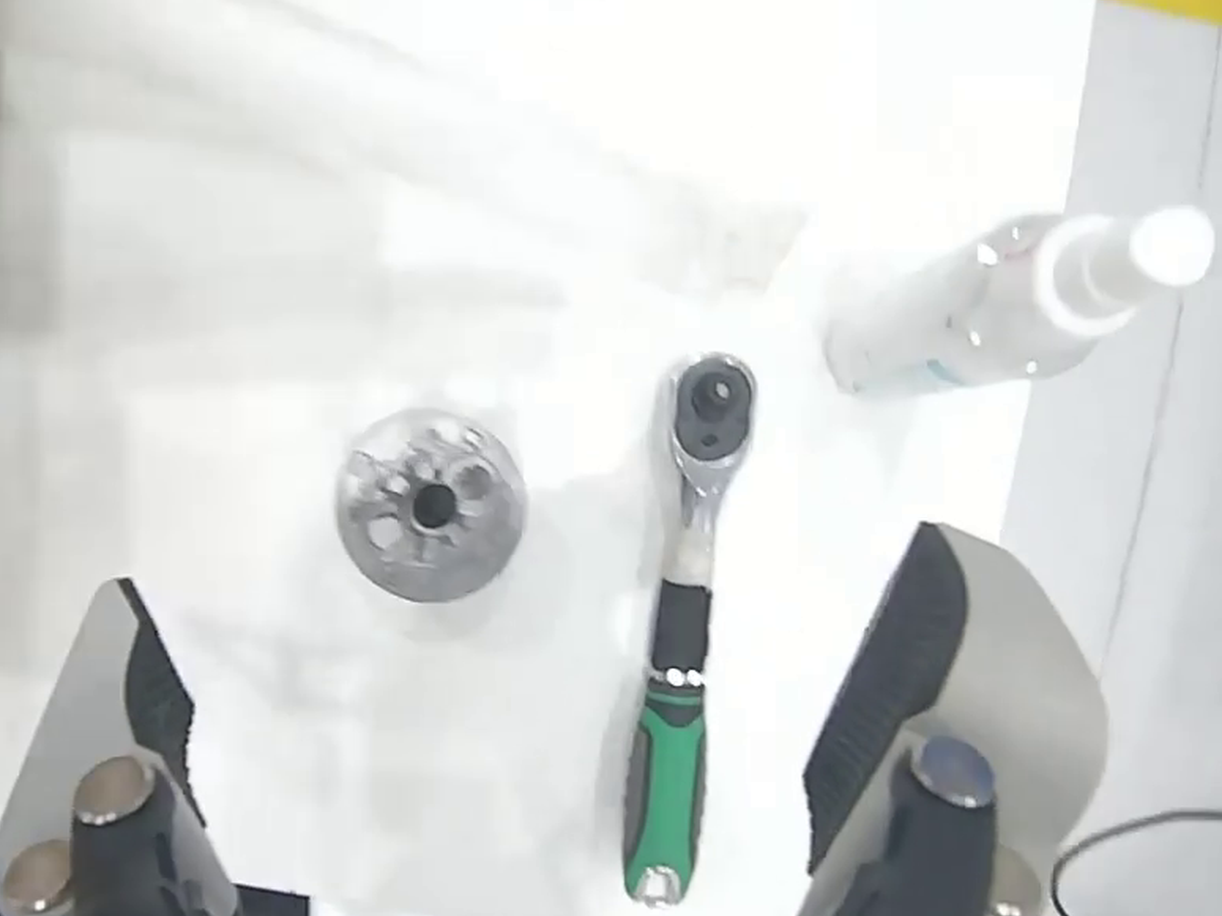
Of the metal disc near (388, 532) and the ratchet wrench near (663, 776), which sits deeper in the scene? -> The ratchet wrench
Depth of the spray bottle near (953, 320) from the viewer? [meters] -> 0.183 meters
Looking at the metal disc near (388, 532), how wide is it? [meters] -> 0.058 meters
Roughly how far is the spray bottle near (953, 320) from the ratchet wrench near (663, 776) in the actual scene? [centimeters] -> 18.2 centimeters
